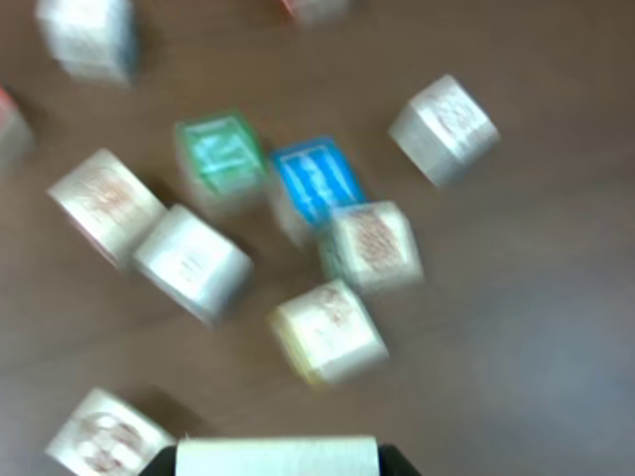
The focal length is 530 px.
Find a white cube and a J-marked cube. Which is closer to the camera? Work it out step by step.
White cube: at (107, 443), depth ≈ 19.5 cm
J-marked cube: at (191, 261), depth ≈ 21.7 cm
Comparison: 19.5 < 21.7
Closer: white cube
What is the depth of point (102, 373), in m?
0.23
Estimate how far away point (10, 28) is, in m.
0.26
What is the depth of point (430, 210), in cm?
27.3
